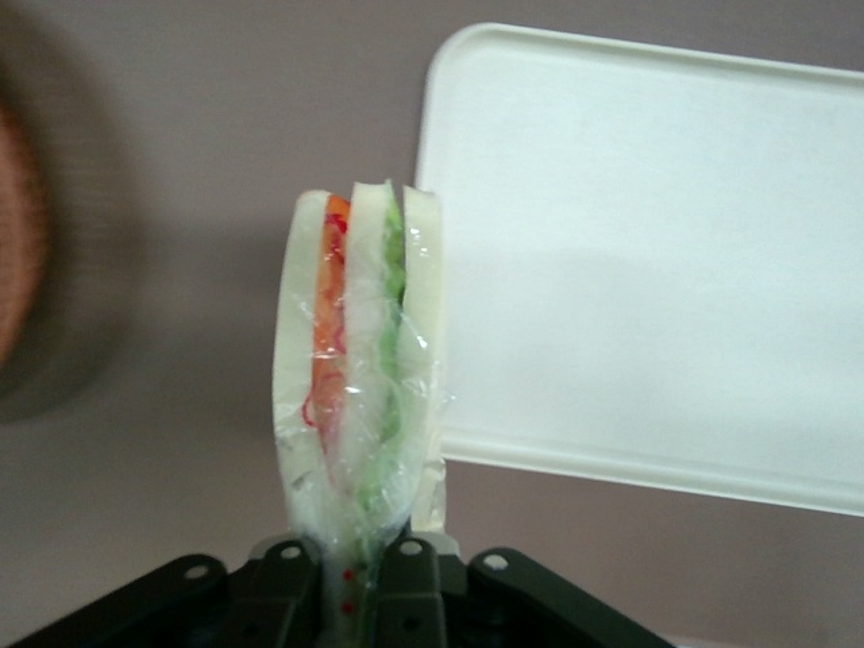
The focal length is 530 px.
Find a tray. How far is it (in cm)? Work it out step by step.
Pixel: (648, 257)
Edges: (620, 481), (678, 51)
Size in the image = √((678 - 620)² + (481 - 51)²) = 434 px
True size ≈ 27.3 cm
Distance = focal length · true size / size in the image = 530 · 27.3 / 434 = 33.3 cm
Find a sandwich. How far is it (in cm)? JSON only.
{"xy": [359, 365], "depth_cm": 14.5}
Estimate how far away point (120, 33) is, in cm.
30.5
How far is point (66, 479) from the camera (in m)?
0.388
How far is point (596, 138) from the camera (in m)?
0.308
